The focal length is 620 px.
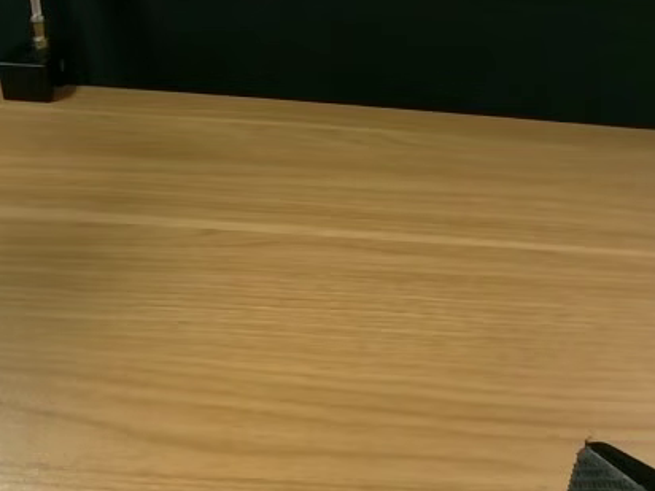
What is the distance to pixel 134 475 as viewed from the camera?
0.25 meters

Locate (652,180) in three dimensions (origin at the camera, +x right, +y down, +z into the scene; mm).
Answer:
(275, -55, 550)

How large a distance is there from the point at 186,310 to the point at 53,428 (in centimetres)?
9.8

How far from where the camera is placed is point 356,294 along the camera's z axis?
0.37m

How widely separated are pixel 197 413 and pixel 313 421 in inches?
2.13

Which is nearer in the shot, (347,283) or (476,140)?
(347,283)

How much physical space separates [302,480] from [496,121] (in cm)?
46.1

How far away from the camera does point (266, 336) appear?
0.33 metres

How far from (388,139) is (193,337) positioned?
30.5cm

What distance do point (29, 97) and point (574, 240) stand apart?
18.65 inches

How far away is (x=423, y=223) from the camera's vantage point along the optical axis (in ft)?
1.47

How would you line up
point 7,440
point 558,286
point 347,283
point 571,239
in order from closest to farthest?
point 7,440
point 347,283
point 558,286
point 571,239

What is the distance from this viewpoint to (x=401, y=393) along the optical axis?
310mm

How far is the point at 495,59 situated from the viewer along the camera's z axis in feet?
2.25

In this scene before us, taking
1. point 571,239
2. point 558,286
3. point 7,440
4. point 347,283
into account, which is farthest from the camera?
point 571,239

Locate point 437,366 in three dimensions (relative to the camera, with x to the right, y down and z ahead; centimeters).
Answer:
(5.7, 6.4, 33.0)

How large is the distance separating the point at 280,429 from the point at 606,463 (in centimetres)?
20.9

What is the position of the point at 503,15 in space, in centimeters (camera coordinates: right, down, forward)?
(18.2, -24.0, 66.2)

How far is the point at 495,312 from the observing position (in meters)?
0.37

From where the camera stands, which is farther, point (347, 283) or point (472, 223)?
point (472, 223)

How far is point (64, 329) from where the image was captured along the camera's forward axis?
31.4 centimetres

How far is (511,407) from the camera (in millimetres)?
312

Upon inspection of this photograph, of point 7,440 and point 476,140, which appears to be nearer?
point 7,440
